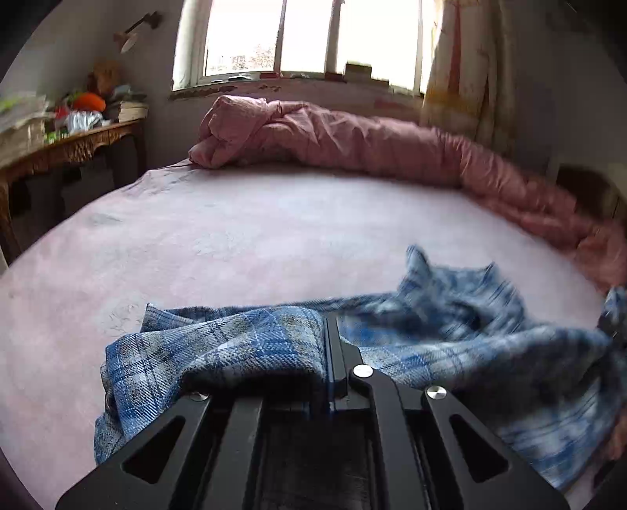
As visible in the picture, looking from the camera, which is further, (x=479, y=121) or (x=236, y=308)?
(x=479, y=121)

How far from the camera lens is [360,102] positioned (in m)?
0.873

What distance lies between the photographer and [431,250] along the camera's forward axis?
348mm

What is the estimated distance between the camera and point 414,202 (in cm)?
54.7

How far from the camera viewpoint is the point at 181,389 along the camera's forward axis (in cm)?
7.1

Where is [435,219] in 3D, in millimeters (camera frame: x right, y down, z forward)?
(269, -93, 468)

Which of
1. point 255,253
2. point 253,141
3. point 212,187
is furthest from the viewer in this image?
point 253,141

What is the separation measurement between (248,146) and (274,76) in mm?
580

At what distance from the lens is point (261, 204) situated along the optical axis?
43.4 cm

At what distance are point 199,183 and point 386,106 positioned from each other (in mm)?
858

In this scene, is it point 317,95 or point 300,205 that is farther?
point 317,95

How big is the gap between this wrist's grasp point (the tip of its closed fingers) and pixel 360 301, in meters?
0.109

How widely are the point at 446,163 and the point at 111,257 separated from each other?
3.165 feet

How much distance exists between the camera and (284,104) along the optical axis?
0.699m

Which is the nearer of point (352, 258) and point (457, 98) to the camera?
point (352, 258)

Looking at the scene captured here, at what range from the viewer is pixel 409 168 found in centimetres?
71.1

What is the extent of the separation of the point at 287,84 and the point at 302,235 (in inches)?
35.77

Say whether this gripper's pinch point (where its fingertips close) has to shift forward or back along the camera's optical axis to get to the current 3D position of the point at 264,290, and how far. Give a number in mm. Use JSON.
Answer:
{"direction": "forward", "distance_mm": 107}

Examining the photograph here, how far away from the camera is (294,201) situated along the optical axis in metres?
0.458

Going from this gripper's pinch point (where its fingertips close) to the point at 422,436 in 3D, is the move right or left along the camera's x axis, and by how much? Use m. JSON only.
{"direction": "right", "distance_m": 0.036}

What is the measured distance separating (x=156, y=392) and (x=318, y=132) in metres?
0.763

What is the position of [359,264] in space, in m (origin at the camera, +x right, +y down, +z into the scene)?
(0.060, 0.002, 0.297)

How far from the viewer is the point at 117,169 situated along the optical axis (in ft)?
3.060

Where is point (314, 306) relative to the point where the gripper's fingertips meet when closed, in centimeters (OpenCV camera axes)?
(0.3, 0.7, 9.3)

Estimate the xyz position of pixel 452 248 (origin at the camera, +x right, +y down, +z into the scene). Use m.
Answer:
(0.241, -0.023, 0.364)

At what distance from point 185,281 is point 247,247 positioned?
0.096 meters

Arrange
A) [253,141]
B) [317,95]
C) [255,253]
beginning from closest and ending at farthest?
[255,253] < [253,141] < [317,95]
